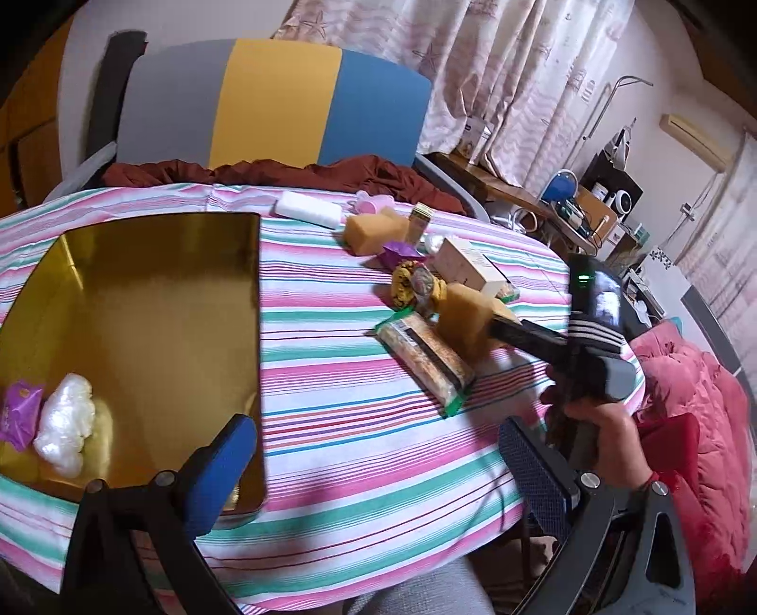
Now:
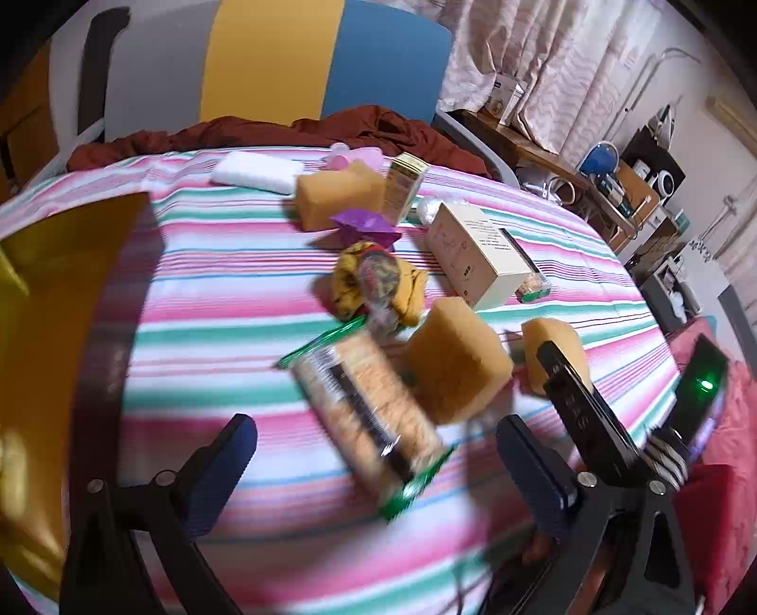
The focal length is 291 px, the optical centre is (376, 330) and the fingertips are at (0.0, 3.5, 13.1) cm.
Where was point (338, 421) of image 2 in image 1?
[414, 358]
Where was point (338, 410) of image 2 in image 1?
[414, 352]
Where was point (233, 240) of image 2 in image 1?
[308, 258]
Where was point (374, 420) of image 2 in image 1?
[435, 355]
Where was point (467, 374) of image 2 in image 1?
[481, 330]
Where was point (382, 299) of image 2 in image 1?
[425, 294]
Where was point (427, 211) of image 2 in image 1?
[433, 244]
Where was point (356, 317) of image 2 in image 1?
[408, 306]
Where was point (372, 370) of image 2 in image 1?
[427, 332]
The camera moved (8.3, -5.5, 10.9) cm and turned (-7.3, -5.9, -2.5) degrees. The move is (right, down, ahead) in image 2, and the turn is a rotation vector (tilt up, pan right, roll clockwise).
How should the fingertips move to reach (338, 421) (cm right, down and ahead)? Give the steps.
Match in image 1: (414, 358)
Lens distortion: small
With the camera's turn undone = (414, 358) rotated by (7.3, 5.9, 2.5) degrees = (444, 323)
Parallax in x = 444 - 338 = 106 px
Pixels from centre = 444 - 376 = 68 px
Depth = (focal length · move right - pixels from centre · move ahead) / parallax = (291 · 8.3 - 68 · 10.9) / 106 = (2415.3 - 741.2) / 106 = 1674.1 / 106 = 15.8 cm
Right of the camera ≈ -2.2 cm
Down from the camera ≈ 5.1 cm
Offset = (right, down, depth) - fingertips = (-2.2, 5.1, 15.8) - (0.0, 3.5, 13.1) = (-2.2, 1.6, 2.7) cm
If I closed now, would that point be between the fingertips? no
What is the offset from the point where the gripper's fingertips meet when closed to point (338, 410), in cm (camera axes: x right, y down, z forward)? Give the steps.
Match in image 1: (414, 352)
Lens distortion: small
With the camera's turn undone = (414, 352) rotated by (7.3, 5.9, 2.5) degrees = (445, 317)
Parallax in x = 445 - 338 = 107 px
Pixels from centre = 445 - 376 = 69 px
Depth = (focal length · move right - pixels from centre · move ahead) / parallax = (291 · 8.3 - 69 · 10.9) / 107 = (2415.3 - 752.1) / 107 = 1663.2 / 107 = 15.5 cm
Right of the camera ≈ -2.1 cm
Down from the camera ≈ 4.5 cm
Offset = (right, down, depth) - fingertips = (-2.1, 4.5, 15.5) - (0.0, 3.5, 13.1) = (-2.1, 1.0, 2.4) cm
If I closed now, would that point be between the fingertips? no
